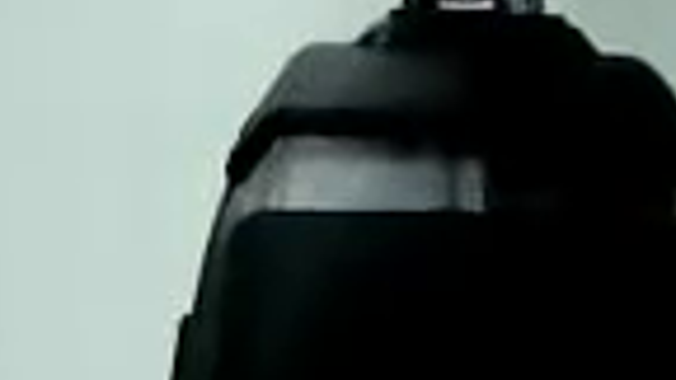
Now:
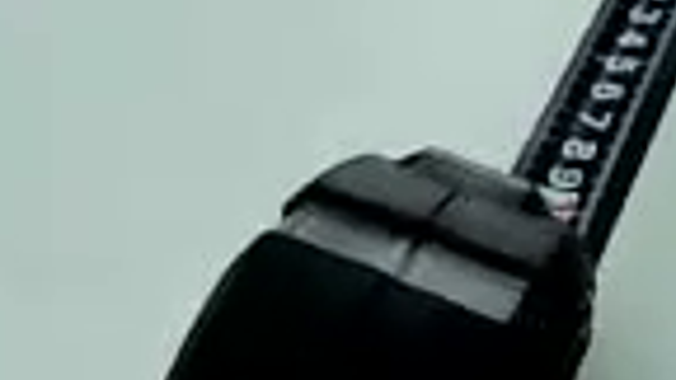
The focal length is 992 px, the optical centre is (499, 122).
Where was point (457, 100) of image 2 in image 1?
[292, 12]
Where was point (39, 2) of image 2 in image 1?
out of view
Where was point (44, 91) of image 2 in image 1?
out of view
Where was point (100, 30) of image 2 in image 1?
out of view
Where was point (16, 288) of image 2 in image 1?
out of view
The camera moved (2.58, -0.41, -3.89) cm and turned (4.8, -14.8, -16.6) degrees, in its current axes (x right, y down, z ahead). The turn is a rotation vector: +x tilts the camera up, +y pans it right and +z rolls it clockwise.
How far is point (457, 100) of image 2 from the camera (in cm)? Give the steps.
Same point in image 1: (292, 12)
Lens distortion: small
Corrected for the turn = (292, 12) rotated by (-4.8, 14.8, 16.6) degrees = (575, 79)
Parallax in x = 575 - 457 = 118 px
Pixels from centre = 575 - 499 = 76 px
Depth = (focal length × move right - pixels from centre × move ahead) / parallax = (992 × 2.58 - 76 × (-3.89)) / 118 = (2559.36 - (-295.64)) / 118 = 2855 / 118 = 24.2 cm
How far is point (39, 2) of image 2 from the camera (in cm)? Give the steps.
Same point in image 1: out of view, so can't triangulate
Depth by eye ≈ 25.5 cm
